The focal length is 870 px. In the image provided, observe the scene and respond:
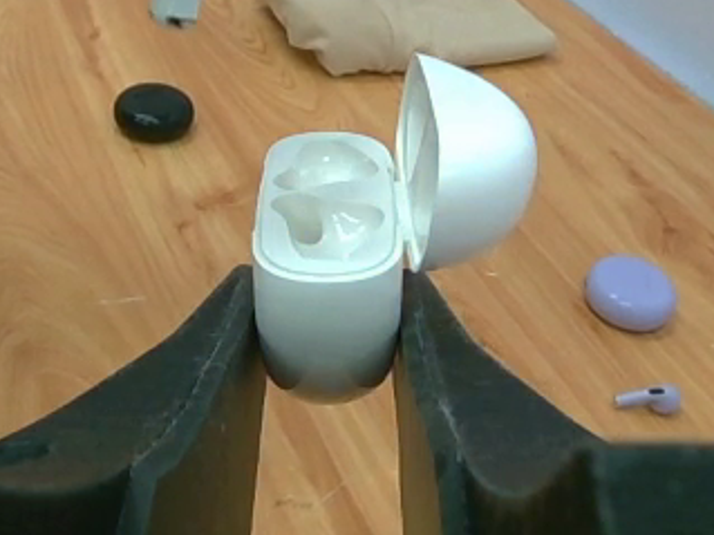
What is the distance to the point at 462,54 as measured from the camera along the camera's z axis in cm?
66.2

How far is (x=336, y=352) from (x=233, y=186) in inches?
16.18

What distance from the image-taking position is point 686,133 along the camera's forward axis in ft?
2.16

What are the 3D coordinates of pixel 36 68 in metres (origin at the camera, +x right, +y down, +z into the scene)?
(-0.217, -0.135, 0.582)

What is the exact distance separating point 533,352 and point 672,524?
428 millimetres

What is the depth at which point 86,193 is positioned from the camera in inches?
19.37

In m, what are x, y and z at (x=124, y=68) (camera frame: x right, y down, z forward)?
(-0.162, -0.139, 0.599)

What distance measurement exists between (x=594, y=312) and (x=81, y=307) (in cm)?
26.8

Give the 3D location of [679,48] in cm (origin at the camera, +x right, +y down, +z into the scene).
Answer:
(28.5, -19.4, 74.9)

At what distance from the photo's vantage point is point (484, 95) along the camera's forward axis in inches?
4.71

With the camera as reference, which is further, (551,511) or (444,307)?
(444,307)

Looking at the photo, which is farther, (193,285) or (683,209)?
(683,209)

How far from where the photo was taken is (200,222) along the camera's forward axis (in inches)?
19.18

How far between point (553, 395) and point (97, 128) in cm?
31.6

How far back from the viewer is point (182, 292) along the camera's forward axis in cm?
44.6

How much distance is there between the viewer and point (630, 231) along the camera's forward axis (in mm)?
547

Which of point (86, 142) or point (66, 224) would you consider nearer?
point (66, 224)

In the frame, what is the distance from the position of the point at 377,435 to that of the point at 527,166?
0.969ft

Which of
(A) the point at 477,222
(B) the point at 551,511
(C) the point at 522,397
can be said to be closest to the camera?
(B) the point at 551,511

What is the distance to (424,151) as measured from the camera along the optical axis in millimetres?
120

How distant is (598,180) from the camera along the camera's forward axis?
0.59 m

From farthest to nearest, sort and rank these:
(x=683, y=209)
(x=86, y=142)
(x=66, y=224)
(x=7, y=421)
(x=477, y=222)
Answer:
(x=683, y=209) > (x=86, y=142) > (x=66, y=224) > (x=7, y=421) > (x=477, y=222)

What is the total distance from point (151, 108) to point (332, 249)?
1.466 feet
